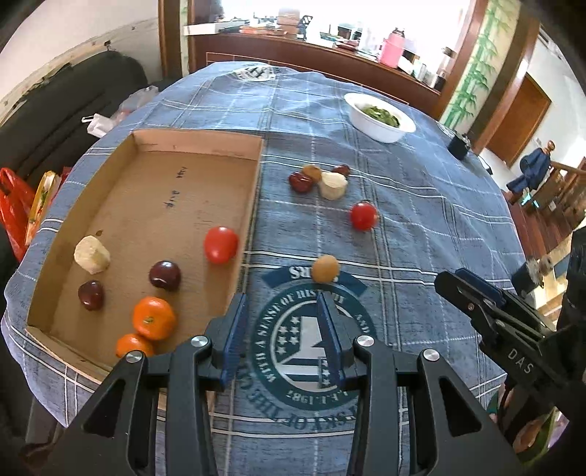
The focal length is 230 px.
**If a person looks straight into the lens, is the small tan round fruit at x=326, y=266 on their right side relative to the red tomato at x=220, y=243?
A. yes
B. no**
B. no

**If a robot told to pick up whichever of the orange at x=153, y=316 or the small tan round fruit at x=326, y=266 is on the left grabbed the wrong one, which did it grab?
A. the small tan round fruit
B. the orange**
A. the small tan round fruit

